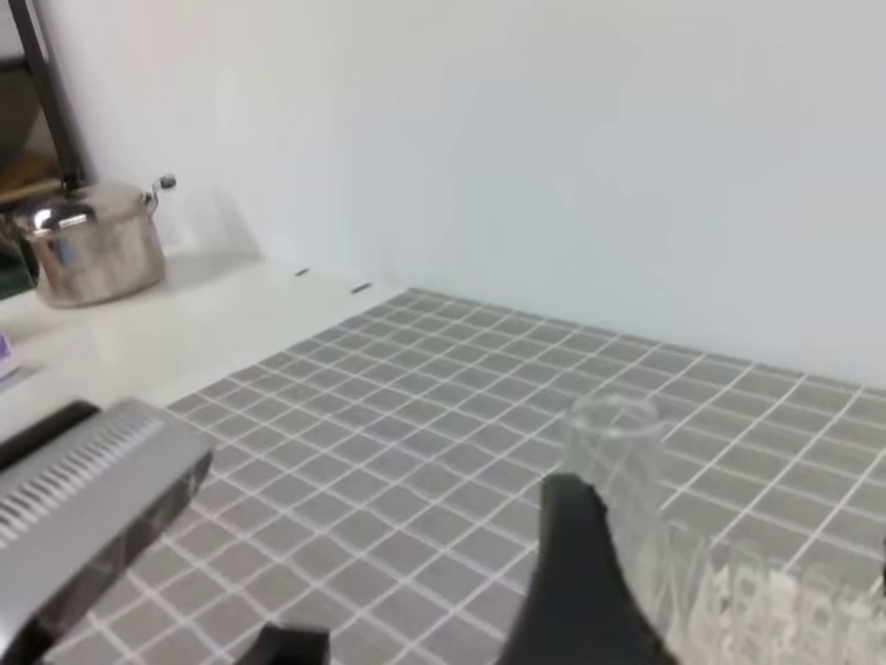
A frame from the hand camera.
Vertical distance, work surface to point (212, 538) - 0.0 centimetres
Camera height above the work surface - 36.3 centimetres
